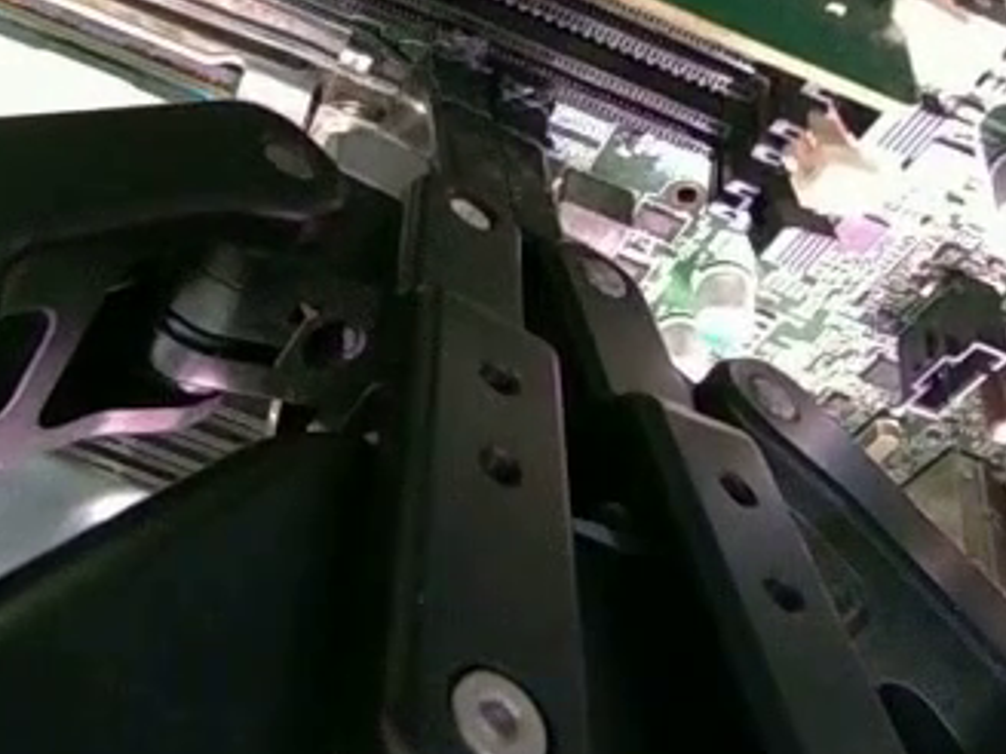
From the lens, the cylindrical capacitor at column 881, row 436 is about 18.0 cm away.
